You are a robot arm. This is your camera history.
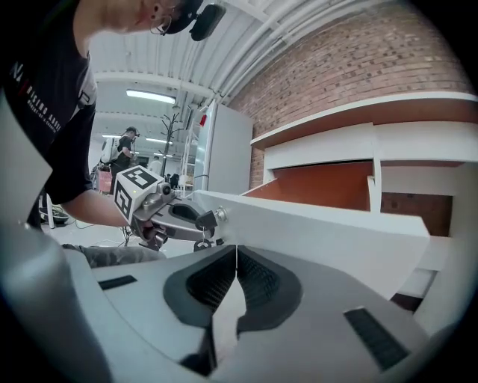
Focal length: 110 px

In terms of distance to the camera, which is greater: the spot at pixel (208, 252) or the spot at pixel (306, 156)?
the spot at pixel (306, 156)
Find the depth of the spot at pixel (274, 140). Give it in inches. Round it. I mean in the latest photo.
13 in
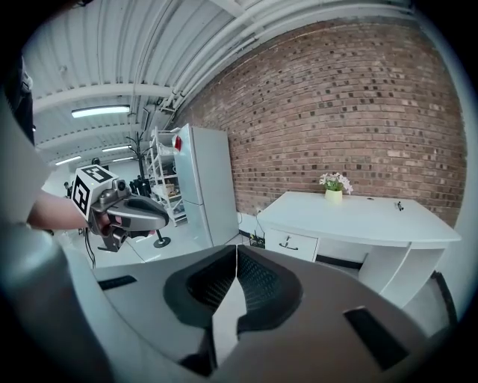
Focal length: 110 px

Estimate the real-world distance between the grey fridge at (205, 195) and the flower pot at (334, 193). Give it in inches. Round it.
48 in
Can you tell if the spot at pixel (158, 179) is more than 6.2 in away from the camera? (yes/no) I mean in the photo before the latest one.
yes
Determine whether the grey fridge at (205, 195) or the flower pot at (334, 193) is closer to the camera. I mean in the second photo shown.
the flower pot
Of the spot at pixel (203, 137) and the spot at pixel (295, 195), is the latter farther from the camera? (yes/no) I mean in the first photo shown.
no
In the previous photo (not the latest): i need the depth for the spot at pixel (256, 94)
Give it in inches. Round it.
56 in
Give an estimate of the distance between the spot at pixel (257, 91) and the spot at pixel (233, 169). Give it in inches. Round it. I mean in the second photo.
41 in
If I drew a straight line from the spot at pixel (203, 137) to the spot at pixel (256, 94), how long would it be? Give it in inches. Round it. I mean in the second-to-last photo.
44 in
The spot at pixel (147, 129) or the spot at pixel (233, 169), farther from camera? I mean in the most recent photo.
the spot at pixel (147, 129)
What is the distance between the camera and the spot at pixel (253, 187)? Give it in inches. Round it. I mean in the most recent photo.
57 in
